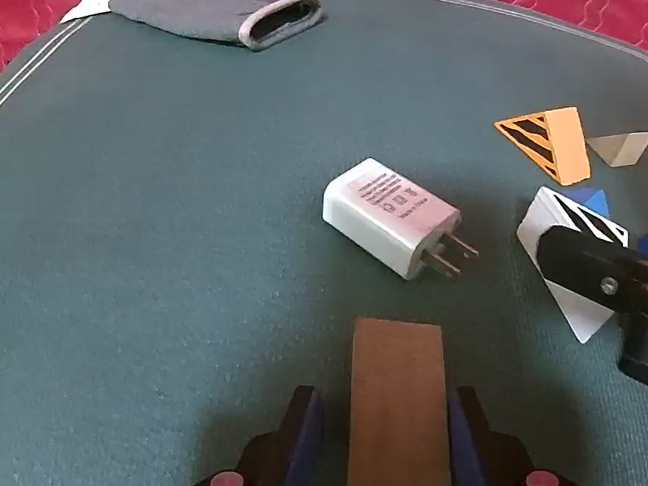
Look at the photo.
Is the 0.01 m finger gap wide enough to fit the white charger? Write 1 for yes and 0 for no.

0

On the screen, to get to the wooden block located at (399,428), which vertical direction does the white charger need to take?

down

